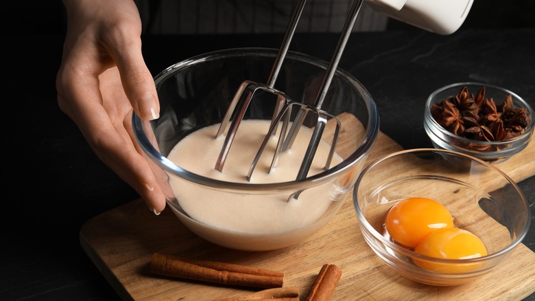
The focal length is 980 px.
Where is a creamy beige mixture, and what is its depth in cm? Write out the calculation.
Position in the image: (238, 170)
Opposite edges: (168, 157), (337, 196)
Size in the image = sqrt((337 - 168)**2 + (196 - 157)**2) = 173 px
True size ~ 11.1 cm
Depth = focal length * true size / size in the image = 980 * 11.1 / 173 = 62.9 cm
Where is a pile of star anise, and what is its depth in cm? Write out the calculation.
Position in the image: (481, 117)
Opposite edges: (431, 109), (529, 124)
Size in the image = sqrt((529 - 431)**2 + (124 - 109)**2) = 99 px
True size ~ 7.7 cm
Depth = focal length * true size / size in the image = 980 * 7.7 / 99 = 76.2 cm
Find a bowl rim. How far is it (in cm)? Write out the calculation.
Position in the image: (253, 185)
Opposite edges: (132, 121), (378, 128)
Size in the image = sqrt((378 - 132)**2 + (128 - 121)**2) = 246 px
True size ~ 15.5 cm
Depth = focal length * true size / size in the image = 980 * 15.5 / 246 = 61.7 cm
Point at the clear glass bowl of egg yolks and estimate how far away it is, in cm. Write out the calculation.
Position in the image: (440, 214)
Opposite edges: (353, 198), (526, 231)
Size in the image = sqrt((526 - 353)**2 + (231 - 198)**2) = 176 px
True size ~ 12.3 cm
Depth = focal length * true size / size in the image = 980 * 12.3 / 176 = 68.5 cm
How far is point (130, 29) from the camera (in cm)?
63.9
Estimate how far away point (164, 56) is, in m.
0.894
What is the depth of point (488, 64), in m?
0.914
